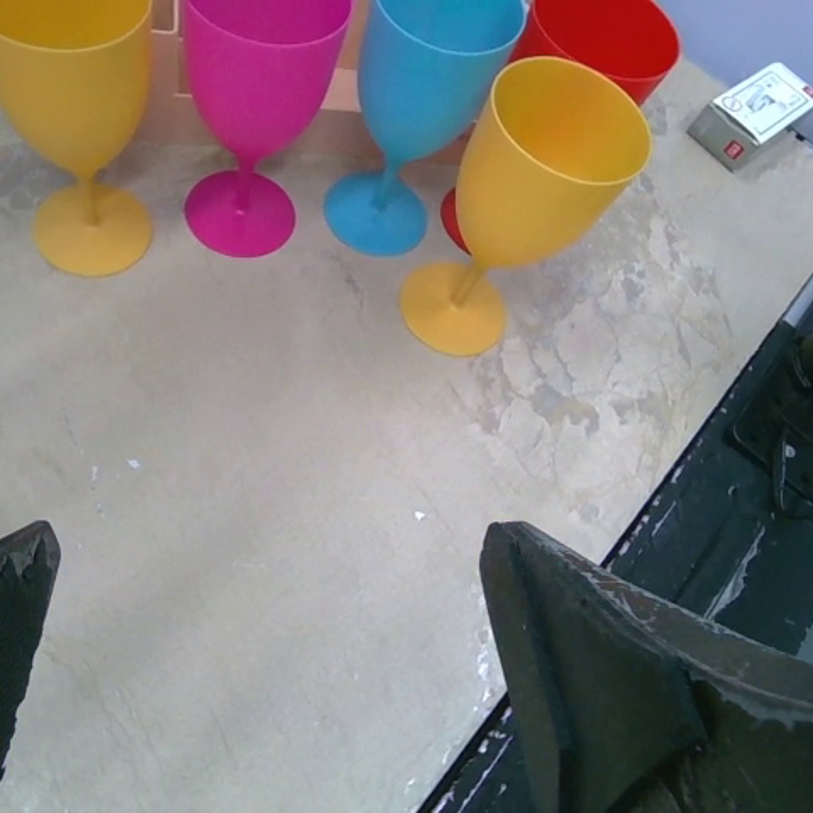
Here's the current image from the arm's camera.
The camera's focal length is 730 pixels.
Determine whether the blue goblet at <429, 63> is positioned to the right of the gripper in the frame.
Answer: yes
I need to center on the yellow goblet at <558, 148>. Shift left or right?
Answer: right
How far from the camera would you say the pink goblet at <265, 46> is, in centimeters?
Answer: 33.2 centimetres
